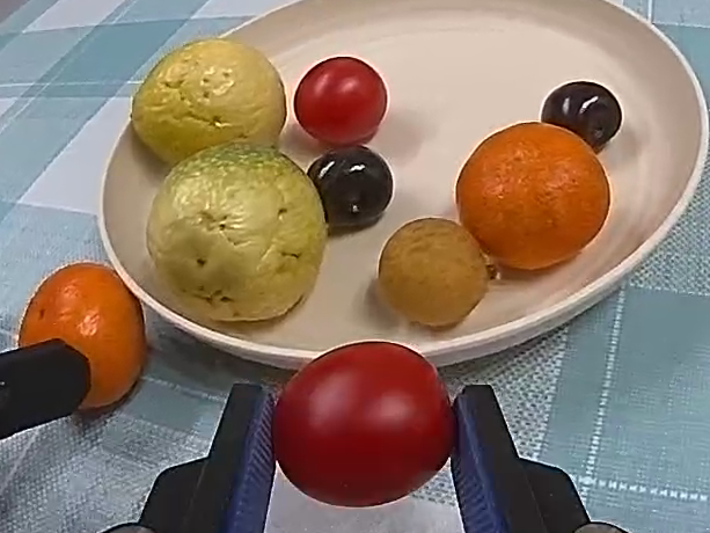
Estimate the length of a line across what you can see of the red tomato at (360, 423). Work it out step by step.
True span ≈ 2.8 cm
Endpoints: (332, 351), (392, 501)
Apparent span = √((392 − 332)² + (501 − 351)²) = 162 px
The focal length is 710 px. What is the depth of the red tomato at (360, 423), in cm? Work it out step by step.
Depth = focal length × true span ÷ apparent span = 710 × 2.8 ÷ 162 = 12.3 cm
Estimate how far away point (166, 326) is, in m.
0.233
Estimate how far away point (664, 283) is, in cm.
20.5
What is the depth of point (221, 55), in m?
0.253
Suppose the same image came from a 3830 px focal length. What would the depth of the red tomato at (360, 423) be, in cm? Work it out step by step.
Depth = focal length × true span ÷ apparent span = 3830 × 2.8 ÷ 162 = 66.2 cm
